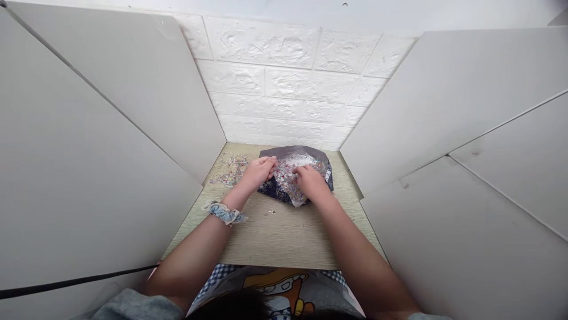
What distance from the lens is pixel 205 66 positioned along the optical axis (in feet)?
0.958

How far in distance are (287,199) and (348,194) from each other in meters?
0.171

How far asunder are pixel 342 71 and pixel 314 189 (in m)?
0.319

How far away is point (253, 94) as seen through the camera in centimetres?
33.7

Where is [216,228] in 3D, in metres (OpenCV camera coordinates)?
(-0.104, 0.142, 0.224)

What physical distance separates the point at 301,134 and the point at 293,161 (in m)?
0.115

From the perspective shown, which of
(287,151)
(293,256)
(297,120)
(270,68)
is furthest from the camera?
(287,151)

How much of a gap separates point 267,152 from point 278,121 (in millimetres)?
129

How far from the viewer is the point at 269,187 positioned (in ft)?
1.104

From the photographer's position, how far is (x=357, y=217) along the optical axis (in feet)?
1.076

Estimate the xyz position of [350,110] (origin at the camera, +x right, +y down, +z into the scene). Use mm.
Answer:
(175, -170, 361)

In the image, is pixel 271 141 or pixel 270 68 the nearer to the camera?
pixel 270 68

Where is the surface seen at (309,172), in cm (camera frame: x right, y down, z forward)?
(6.3, 3.5, 32.6)

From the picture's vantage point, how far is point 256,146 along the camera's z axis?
0.490 metres

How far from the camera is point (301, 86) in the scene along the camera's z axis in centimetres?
31.4

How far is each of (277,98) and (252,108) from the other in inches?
2.91

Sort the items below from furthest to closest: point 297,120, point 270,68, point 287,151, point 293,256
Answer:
point 287,151 > point 297,120 > point 270,68 > point 293,256

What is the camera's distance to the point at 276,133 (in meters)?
0.450

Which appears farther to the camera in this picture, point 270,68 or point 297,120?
point 297,120

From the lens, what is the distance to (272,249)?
10.38 inches

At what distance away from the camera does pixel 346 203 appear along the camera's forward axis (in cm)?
35.4

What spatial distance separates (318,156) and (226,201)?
0.315m

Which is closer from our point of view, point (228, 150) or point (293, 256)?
point (293, 256)
